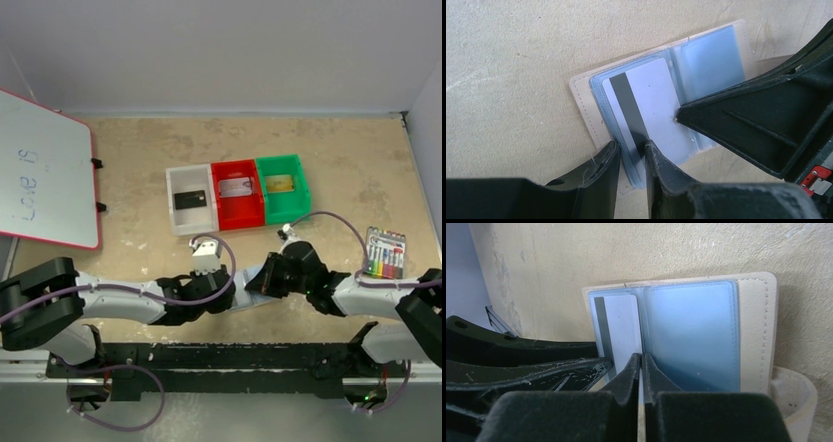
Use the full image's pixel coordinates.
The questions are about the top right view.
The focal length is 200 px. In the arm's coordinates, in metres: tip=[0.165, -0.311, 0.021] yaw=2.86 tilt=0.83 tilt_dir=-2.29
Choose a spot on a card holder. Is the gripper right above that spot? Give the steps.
Card holder: at (583, 103)
Going straight down, the gripper lands at: (630, 143)
Error right in the image ≈ -0.034 m
Error up in the image ≈ 0.032 m
Image right, in the arm's axes = (cos(yaw), sin(yaw)) = (cos(2.86), sin(2.86)) = (-0.961, 0.278)
Image up, in the arm's axes = (-sin(yaw), cos(yaw)) = (-0.278, -0.961)
Move = error right × image right + error up × image up = -0.034 × (-0.961, 0.278) + 0.032 × (-0.278, -0.961) = (0.024, -0.040) m
New position = tip + move = (0.165, -0.311) + (0.024, -0.040) = (0.189, -0.351) m
Distance to move = √(0.024² + (-0.040)²) = 0.047 m
Lined up (within 0.02 m)? 0.047 ≥ 0.02, so no
